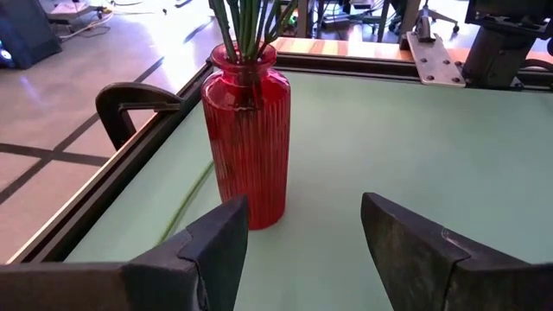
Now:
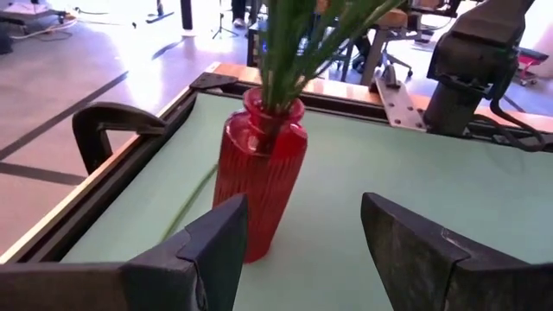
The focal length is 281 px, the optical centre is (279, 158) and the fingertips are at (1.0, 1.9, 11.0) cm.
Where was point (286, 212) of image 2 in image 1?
[290, 170]
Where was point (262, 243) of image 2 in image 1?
[272, 207]
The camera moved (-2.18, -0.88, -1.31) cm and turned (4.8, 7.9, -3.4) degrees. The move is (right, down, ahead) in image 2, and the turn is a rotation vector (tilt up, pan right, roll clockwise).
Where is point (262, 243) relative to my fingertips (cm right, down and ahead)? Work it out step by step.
Same point in image 1: (272, 207)
Lens distortion: small
Corrected for the turn = (272, 207) rotated by (-4.8, -7.9, 3.4) degrees = (229, 231)
Shift in x = 229 - 262 = -33 px
Pixels from centre = 229 - 279 = -50 px
Depth = (focal length * move right - pixels from centre * move ahead) / shift = (281 * (-2.18) - (-50) * (-1.31)) / (-33) = (-612.58 - 65.5) / (-33) = -678.08 / (-33) = 20.5 cm
Right of the camera = (x - centre x) * depth / focal length = (262 - 279) * 20.5 / 281 = -1.2 cm
Down from the camera = (y - centre y) * depth / focal length = (243 - 158) * 20.5 / 281 = 6.2 cm
Offset = (right, down, depth) - fingertips = (-1.2, 6.2, 20.5) - (1.0, 1.9, 11.0) = (-2.2, 4.3, 9.5) cm
Between the fingers? no
